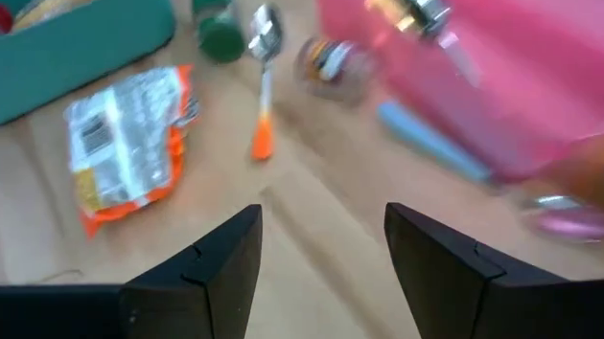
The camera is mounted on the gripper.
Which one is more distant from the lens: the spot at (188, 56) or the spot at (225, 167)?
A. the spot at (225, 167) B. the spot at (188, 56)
B. the spot at (188, 56)
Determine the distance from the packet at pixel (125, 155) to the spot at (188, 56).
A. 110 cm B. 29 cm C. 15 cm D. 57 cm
C. 15 cm
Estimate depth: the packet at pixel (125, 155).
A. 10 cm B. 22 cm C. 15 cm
B. 22 cm
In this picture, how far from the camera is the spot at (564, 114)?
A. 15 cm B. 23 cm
B. 23 cm
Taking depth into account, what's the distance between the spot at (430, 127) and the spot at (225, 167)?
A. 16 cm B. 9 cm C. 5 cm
A. 16 cm
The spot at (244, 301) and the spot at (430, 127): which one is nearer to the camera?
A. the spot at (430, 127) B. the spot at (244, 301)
B. the spot at (244, 301)
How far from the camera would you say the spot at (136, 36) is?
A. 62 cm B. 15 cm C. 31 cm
C. 31 cm
